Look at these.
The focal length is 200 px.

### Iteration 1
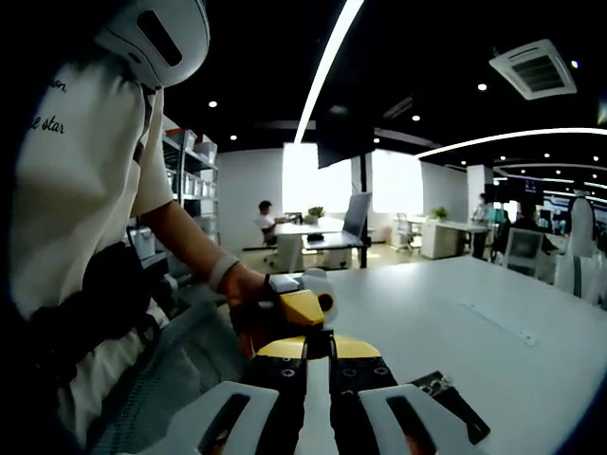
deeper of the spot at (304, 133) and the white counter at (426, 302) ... the spot at (304, 133)
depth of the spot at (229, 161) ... 411 cm

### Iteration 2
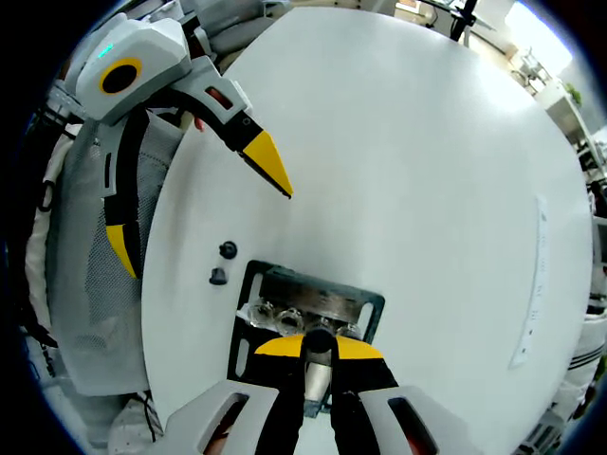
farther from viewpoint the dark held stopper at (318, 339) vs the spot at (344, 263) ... the spot at (344, 263)
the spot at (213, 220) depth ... 20 cm

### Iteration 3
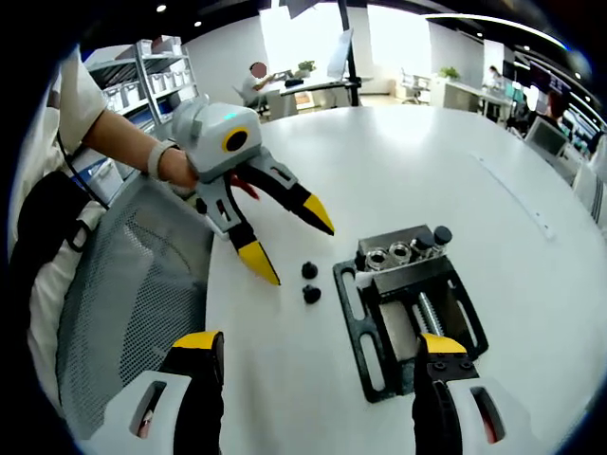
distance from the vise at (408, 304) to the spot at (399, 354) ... 5 cm
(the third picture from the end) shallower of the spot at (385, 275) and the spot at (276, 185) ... the spot at (385, 275)

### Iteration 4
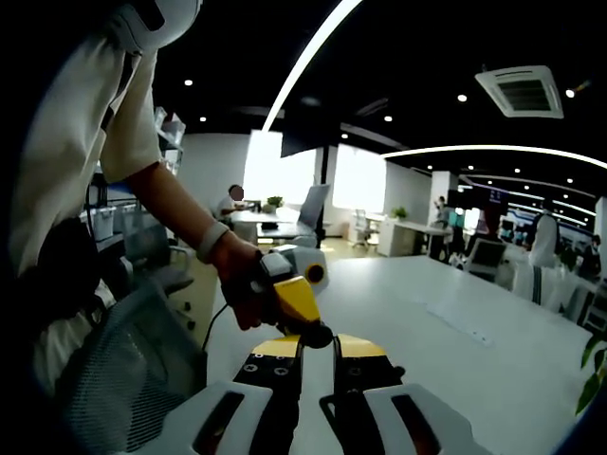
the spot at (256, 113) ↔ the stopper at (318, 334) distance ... 461 cm
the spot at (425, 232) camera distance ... 344 cm
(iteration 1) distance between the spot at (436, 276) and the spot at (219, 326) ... 82 cm
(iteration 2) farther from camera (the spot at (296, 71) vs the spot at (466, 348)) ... the spot at (296, 71)
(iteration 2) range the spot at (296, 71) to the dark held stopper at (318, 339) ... 33 cm
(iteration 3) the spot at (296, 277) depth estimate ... 23 cm
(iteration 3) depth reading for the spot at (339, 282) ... 21 cm
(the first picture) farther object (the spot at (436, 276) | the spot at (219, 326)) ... the spot at (436, 276)
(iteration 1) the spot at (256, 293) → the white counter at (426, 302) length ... 52 cm
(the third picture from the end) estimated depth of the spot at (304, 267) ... 19 cm
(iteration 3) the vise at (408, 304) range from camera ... 17 cm
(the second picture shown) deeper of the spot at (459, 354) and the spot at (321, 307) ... the spot at (459, 354)
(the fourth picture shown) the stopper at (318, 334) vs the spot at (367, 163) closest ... the stopper at (318, 334)
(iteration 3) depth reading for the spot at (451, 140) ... 42 cm
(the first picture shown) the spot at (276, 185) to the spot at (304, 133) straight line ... 147 cm
